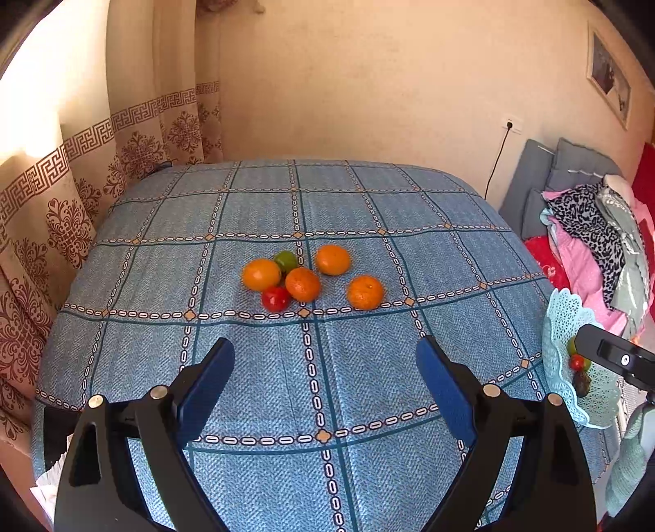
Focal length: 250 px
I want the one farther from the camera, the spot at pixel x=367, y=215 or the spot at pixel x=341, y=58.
The spot at pixel x=341, y=58
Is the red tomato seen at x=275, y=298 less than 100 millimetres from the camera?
No
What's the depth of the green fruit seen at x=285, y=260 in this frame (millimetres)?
288 millimetres
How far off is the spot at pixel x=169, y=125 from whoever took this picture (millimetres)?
570 millimetres
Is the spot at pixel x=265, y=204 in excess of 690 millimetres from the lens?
No
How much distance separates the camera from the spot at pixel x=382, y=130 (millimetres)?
1044 millimetres
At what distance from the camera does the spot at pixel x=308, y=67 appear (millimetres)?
809 millimetres
